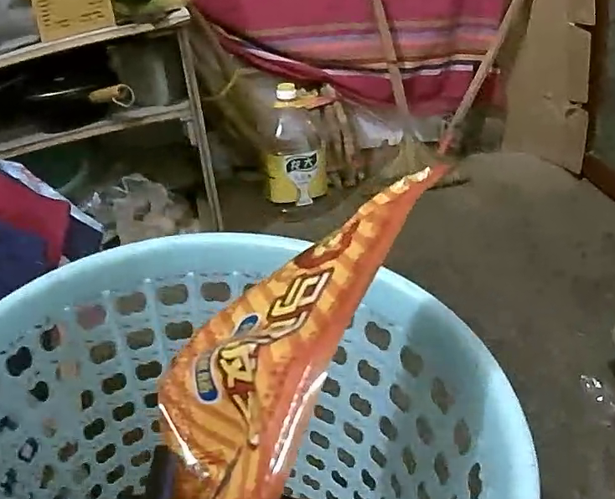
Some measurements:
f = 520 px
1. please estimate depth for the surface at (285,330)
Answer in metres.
0.108 metres
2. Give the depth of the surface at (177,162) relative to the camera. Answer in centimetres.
124.5 centimetres
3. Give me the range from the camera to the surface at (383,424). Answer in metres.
0.260 metres
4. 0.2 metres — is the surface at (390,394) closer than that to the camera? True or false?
false
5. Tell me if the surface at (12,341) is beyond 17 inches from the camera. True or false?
false
